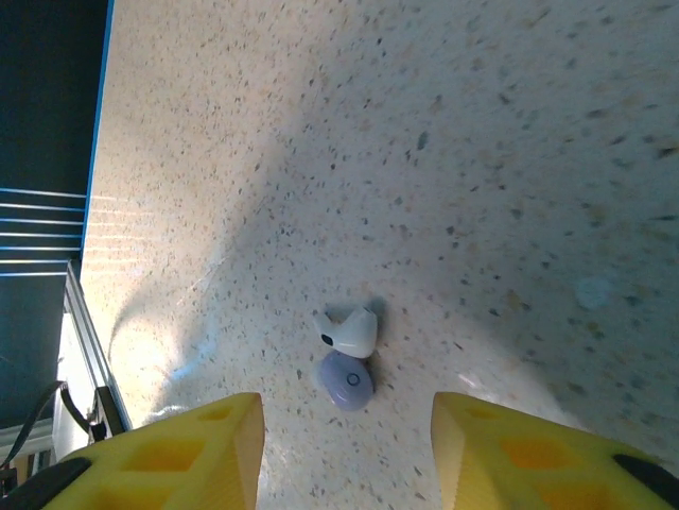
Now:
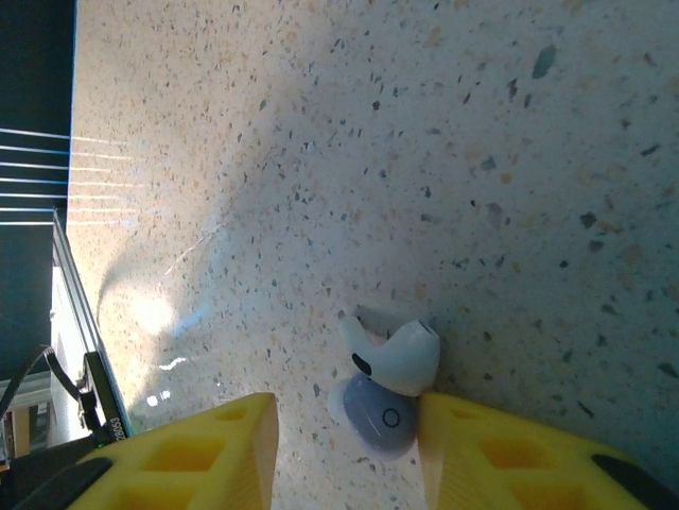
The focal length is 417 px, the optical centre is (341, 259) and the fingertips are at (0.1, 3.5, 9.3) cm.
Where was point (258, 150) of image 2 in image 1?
[254, 199]
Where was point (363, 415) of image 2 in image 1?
[334, 382]
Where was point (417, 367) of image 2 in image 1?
[364, 336]
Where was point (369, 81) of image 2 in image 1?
[328, 151]
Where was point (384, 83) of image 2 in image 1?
[337, 152]
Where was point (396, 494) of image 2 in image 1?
[356, 440]
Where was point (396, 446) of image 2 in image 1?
[356, 399]
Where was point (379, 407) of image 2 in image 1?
[344, 373]
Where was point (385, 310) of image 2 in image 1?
[343, 304]
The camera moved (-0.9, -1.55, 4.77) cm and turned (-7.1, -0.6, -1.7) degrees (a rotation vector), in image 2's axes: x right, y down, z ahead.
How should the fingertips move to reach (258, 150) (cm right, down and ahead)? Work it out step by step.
In image 1: (254, 199)
Lens distortion: small
Corrected for the turn = (254, 199) rotated by (7.1, 0.6, 1.7) degrees = (259, 143)
Disparity in y = 143 - 150 = -7 px, too small to triangulate
Depth ≈ 14.7 cm
Right of the camera = (x - centre x) · depth / focal length = (258 - 341) · 14.7 / 417 = -2.9 cm
Down from the camera = (y - centre y) · depth / focal length = (150 - 259) · 14.7 / 417 = -3.8 cm
From the fingertips = (right, down, depth) - fingertips = (-2.9, -3.8, 14.7) - (0.1, 3.5, 9.3) = (-3.0, -7.3, 5.4) cm
Would closing now pinch that exact spot? no
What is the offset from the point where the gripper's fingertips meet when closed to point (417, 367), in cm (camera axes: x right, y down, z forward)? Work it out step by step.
In image 1: (364, 336)
Lens distortion: small
Corrected for the turn = (364, 336) rotated by (7.1, 0.6, 1.7) degrees = (367, 284)
Disparity in y = 284 - 367 = -83 px
Pixels from centre = 284 - 259 = 25 px
Depth = (focal length · move down - pixels from centre · move ahead) / disparity = (417 · (-1.55) - 25 · 4.77) / (-83) = (-646.35 - 119.25) / (-83) = -765.6 / (-83) = 9.2 cm
Right of the camera = (x - centre x) · depth / focal length = (417 - 341) · 9.2 / 417 = 1.7 cm
Down from the camera = (y - centre y) · depth / focal length = (367 - 259) · 9.2 / 417 = 2.4 cm
From the fingertips = (right, down, depth) - fingertips = (1.7, 2.4, 9.2) - (0.1, 3.5, 9.3) = (1.6, -1.1, -0.1) cm
Would closing now pinch that exact spot? yes
